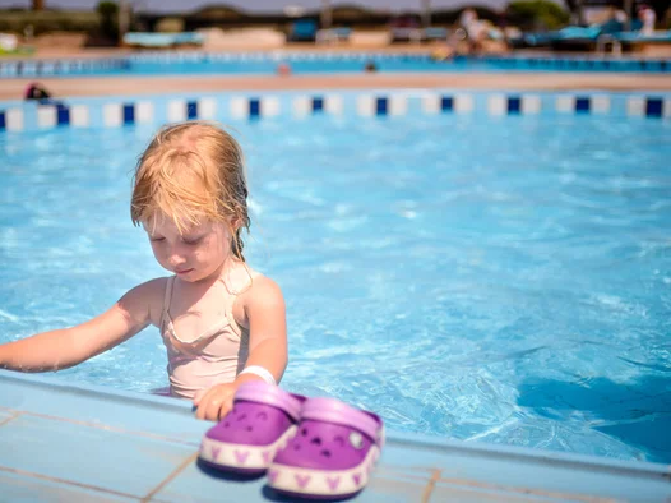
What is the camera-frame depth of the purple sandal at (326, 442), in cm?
138.6
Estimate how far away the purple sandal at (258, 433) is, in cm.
146.2
